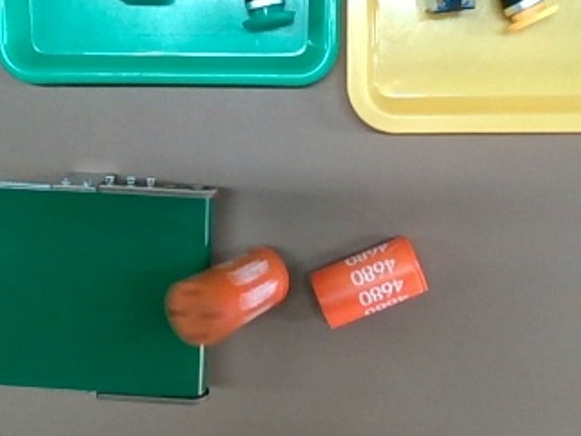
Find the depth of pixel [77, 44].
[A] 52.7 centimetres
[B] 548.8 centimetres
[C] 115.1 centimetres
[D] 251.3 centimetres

[A] 52.7 centimetres

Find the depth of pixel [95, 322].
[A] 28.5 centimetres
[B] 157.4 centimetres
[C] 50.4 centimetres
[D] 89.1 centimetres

[C] 50.4 centimetres

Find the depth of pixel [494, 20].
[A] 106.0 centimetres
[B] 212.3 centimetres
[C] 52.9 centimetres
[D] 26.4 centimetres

[C] 52.9 centimetres

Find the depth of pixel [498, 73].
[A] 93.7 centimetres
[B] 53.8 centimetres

[B] 53.8 centimetres

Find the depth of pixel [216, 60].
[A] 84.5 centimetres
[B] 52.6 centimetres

[B] 52.6 centimetres

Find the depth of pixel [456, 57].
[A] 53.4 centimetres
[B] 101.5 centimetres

[A] 53.4 centimetres

